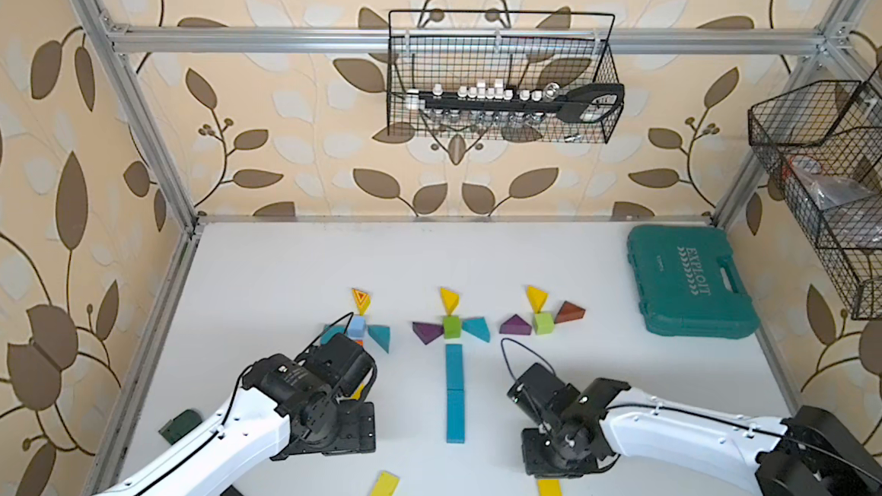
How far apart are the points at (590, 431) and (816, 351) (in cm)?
60.5
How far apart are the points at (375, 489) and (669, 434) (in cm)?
48.0
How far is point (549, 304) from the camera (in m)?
1.082
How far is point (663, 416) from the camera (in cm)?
56.7
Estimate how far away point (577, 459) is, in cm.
73.5
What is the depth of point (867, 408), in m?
0.871
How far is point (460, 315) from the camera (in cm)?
107.2
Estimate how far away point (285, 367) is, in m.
0.579
